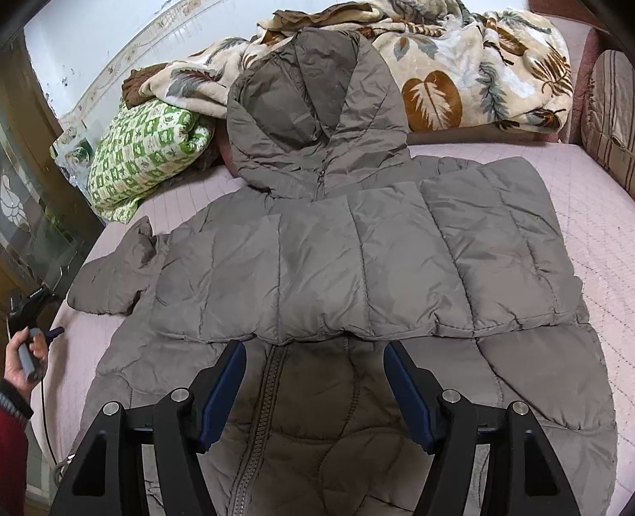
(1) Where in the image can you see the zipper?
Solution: (260,414)
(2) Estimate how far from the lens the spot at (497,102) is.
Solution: 293 millimeters
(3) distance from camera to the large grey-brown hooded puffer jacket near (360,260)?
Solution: 189 millimeters
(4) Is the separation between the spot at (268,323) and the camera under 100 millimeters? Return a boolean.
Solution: false
